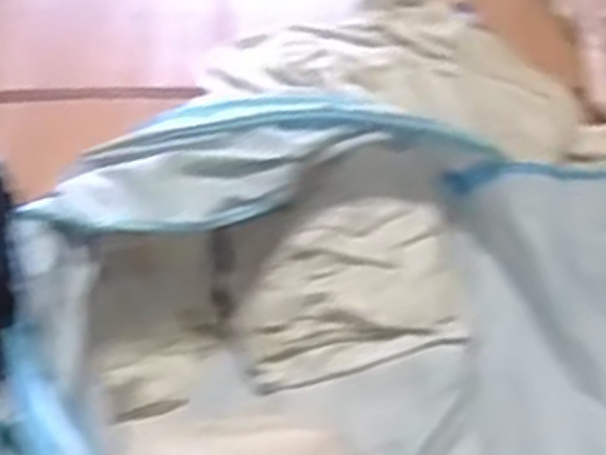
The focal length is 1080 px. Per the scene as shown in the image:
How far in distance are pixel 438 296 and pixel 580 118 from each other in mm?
441

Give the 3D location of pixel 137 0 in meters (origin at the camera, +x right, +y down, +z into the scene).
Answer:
(-0.270, -0.369, 1.766)

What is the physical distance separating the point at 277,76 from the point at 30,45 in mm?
431

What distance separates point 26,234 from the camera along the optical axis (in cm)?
110.4

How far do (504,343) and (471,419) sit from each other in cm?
10.1

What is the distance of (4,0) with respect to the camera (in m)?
1.765

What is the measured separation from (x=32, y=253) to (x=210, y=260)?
24.0 cm

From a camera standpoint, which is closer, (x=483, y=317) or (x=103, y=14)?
(x=483, y=317)

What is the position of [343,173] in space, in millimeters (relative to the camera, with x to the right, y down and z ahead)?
(50, -66, 1338)

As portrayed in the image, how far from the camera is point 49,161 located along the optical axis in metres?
1.424

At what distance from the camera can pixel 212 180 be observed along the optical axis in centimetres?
117.4

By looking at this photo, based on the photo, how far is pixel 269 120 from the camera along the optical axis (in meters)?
1.215

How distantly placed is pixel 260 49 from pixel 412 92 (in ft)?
0.761

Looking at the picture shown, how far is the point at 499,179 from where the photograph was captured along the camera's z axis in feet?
4.170

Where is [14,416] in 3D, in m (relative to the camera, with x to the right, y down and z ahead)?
(-0.277, 0.181, 1.019)

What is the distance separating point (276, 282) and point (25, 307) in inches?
11.22

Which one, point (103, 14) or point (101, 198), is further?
point (103, 14)

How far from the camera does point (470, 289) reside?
4.171 ft

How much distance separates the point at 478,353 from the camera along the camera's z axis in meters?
1.235

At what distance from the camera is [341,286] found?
3.993ft
